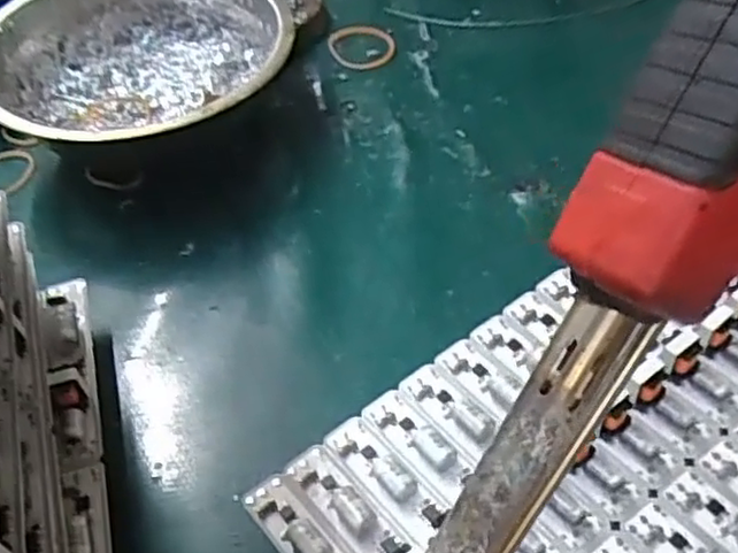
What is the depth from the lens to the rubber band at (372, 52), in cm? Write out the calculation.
Opposite edges: (328, 48), (397, 48)
Actual size across the line of sight ≈ 3.2 cm
Size in the image = 397 - 328 = 69 px
Focal length ≈ 780 px
Depth = focal length × actual size / size in the image = 780 × 3.2 / 69 = 36.2 cm
